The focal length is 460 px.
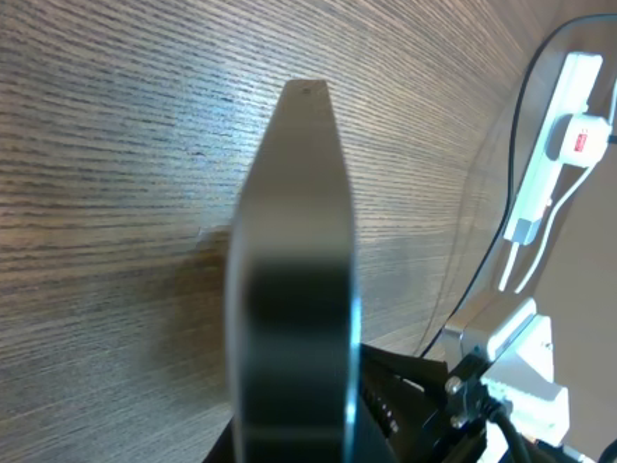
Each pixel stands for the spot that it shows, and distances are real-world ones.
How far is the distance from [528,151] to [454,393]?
343 millimetres

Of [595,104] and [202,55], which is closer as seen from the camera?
[202,55]

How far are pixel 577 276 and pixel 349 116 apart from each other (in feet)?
2.50

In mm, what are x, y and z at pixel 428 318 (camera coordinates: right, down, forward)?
(108, 78, 405)

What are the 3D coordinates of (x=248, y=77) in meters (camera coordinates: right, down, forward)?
(-0.021, -0.054, 0.159)

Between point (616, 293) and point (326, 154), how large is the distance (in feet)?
2.91

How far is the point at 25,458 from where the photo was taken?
5.70 inches

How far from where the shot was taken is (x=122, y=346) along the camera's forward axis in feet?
0.52

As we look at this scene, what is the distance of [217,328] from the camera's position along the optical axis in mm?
193

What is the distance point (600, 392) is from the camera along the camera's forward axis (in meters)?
0.79

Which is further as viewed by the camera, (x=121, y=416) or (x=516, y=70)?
(x=516, y=70)

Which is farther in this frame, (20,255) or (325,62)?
(325,62)

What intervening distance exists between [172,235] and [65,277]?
0.04 metres

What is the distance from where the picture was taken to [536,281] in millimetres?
825

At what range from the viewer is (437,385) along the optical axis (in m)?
0.24

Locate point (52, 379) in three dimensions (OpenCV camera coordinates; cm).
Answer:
(-8.1, 4.7, 14.2)

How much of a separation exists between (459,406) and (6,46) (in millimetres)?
198

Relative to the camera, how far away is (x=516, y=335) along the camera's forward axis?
18.9 cm

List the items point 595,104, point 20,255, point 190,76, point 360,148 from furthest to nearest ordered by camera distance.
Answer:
1. point 595,104
2. point 360,148
3. point 190,76
4. point 20,255

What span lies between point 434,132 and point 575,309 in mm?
691

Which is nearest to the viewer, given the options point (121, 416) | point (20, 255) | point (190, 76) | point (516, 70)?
point (20, 255)

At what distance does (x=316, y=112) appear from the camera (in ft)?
0.25

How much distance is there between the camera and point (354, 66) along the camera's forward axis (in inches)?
7.93
